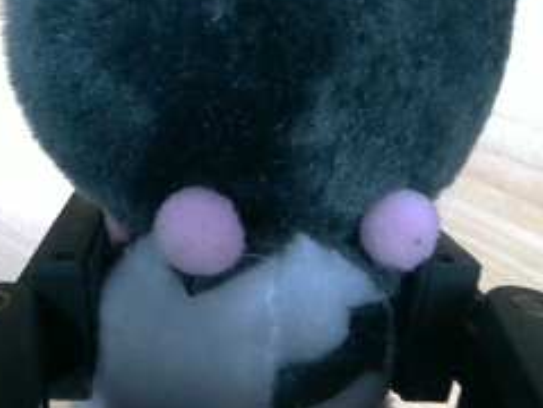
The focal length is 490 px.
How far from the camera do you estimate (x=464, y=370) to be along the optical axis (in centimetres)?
8.1

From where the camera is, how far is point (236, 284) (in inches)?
2.70

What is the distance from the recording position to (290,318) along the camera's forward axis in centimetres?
7.0

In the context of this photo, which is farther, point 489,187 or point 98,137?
point 489,187

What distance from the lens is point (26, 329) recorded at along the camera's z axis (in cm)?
6.0

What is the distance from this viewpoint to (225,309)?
0.226 feet

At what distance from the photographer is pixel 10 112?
21.0 centimetres

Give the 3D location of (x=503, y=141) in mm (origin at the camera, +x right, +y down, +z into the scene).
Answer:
(101, -28, 237)

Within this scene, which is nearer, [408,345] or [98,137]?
[98,137]

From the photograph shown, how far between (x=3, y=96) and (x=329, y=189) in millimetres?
197

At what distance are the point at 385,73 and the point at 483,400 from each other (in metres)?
0.047

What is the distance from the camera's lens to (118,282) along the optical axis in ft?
0.243

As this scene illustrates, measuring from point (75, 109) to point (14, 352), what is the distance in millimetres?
31

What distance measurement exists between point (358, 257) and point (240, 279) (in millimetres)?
19

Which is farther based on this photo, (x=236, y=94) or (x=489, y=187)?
(x=489, y=187)

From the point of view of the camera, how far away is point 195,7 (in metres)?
0.054

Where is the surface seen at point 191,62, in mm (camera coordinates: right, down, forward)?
(-9, -17, 56)

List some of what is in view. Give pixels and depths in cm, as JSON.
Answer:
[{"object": "plush toy", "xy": [256, 141], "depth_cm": 6.2}]
